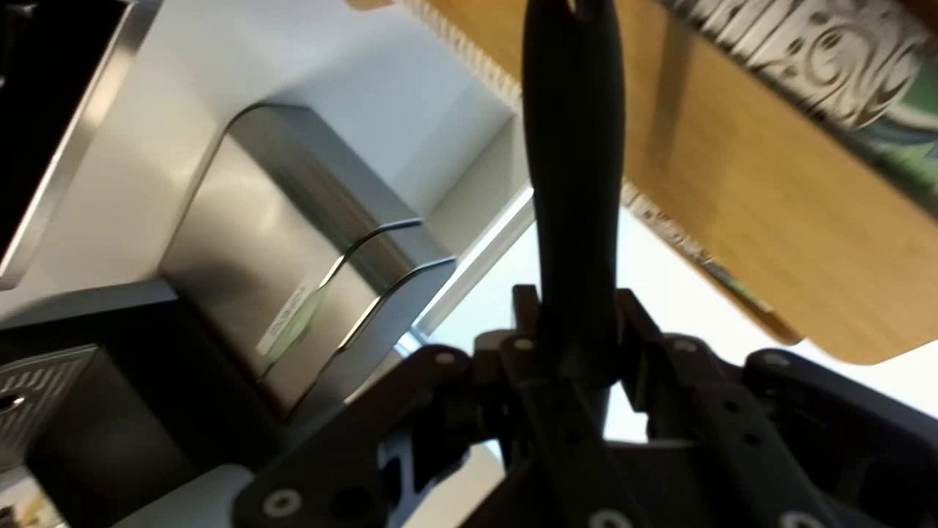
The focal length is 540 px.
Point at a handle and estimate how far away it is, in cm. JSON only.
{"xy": [571, 64], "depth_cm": 12.5}
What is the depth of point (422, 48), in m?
0.61
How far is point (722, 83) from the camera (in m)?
0.27
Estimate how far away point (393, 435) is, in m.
0.10
